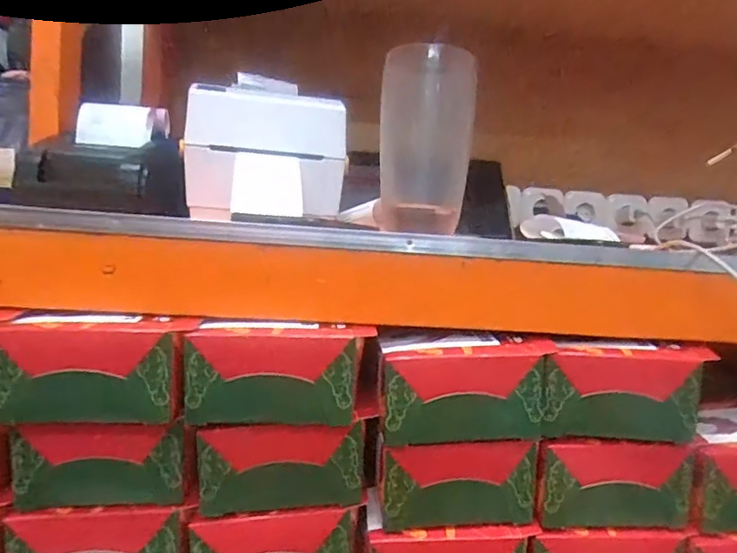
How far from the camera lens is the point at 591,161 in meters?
1.122

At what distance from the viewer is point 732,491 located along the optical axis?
15.59 inches

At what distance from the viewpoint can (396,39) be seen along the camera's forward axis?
43.73 inches

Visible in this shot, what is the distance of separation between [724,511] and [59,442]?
463 mm

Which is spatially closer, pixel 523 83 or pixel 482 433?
pixel 482 433

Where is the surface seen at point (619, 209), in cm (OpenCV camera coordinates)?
(47.2, -12.5, 105.1)

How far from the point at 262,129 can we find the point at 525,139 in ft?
2.335

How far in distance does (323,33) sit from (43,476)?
3.020 ft

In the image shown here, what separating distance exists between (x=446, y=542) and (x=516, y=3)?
0.946 meters

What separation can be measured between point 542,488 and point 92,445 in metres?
0.309

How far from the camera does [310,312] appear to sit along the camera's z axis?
1.318 feet

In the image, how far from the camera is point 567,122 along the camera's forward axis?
1.100 metres

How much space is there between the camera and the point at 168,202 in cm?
60.8

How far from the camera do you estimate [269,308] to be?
40.1 centimetres

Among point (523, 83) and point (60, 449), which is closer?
point (60, 449)

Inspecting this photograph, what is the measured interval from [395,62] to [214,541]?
403 mm

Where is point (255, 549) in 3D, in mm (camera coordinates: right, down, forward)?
(-78, 188, 397)

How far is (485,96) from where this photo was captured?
116.2 centimetres

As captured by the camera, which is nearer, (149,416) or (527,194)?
(149,416)

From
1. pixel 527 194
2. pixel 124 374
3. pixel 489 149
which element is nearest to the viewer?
pixel 124 374

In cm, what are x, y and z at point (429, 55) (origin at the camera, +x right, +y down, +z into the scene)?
(5.3, -19.1, 49.1)

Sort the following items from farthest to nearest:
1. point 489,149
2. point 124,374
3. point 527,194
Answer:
point 489,149 > point 527,194 > point 124,374

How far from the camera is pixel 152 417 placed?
37.6cm
